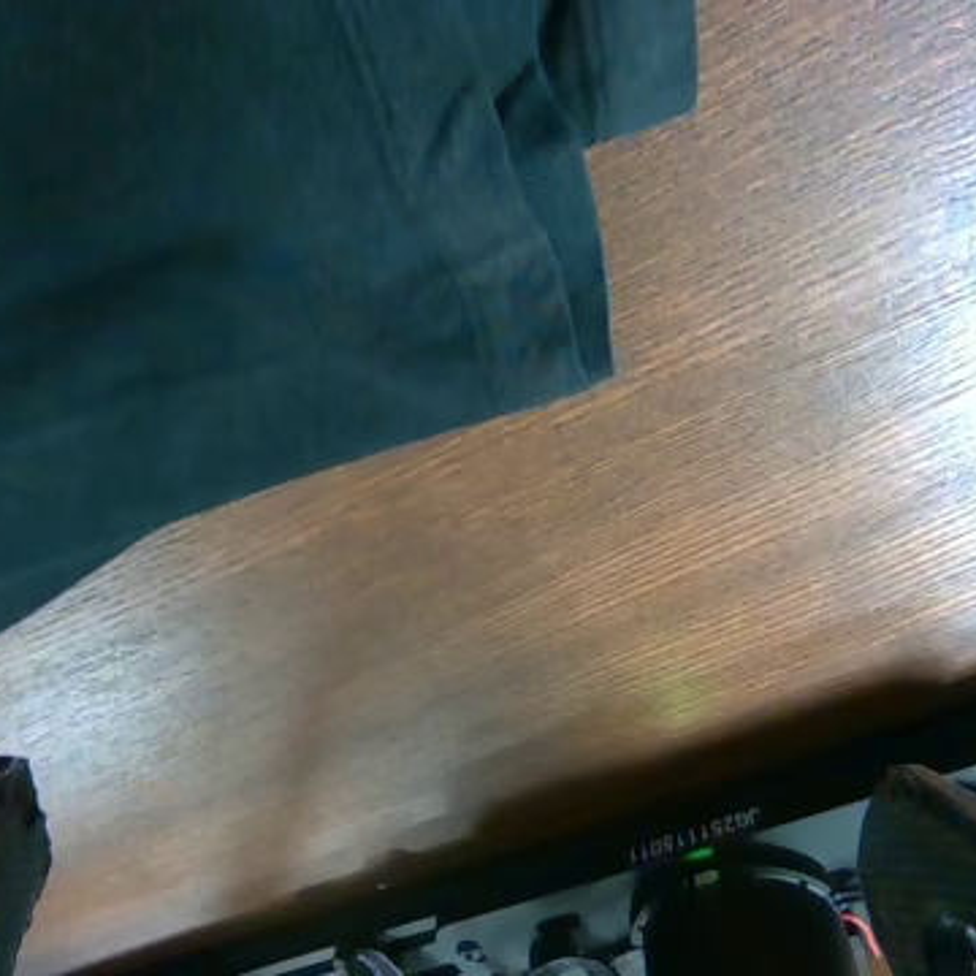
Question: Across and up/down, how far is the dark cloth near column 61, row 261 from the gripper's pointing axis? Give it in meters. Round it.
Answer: Shift 0.10 meters left and 0.03 meters up.

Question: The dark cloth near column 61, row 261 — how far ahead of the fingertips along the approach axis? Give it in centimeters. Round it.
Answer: 16 centimeters ahead.

